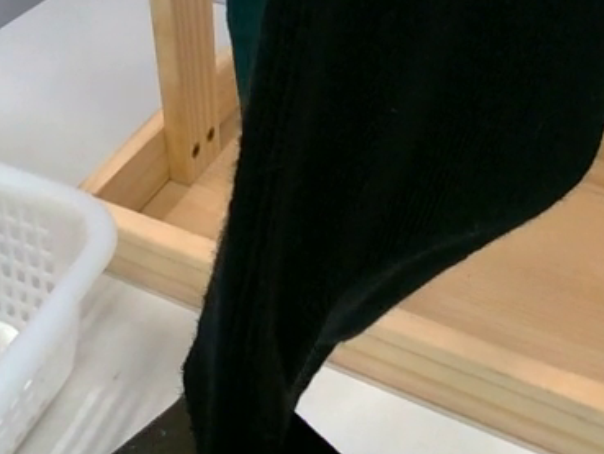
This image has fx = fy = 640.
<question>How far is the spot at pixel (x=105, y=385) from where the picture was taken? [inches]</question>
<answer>Looks like 14 in.</answer>
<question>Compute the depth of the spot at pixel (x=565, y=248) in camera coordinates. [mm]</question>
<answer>Somewhere near 436 mm.</answer>
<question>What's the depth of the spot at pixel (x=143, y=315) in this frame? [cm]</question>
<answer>Approximately 39 cm.</answer>
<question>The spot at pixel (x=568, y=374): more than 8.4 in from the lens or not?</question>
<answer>Yep.</answer>
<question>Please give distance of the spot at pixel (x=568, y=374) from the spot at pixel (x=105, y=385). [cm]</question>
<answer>24 cm</answer>
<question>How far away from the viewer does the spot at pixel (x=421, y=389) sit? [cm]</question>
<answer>Approximately 34 cm.</answer>
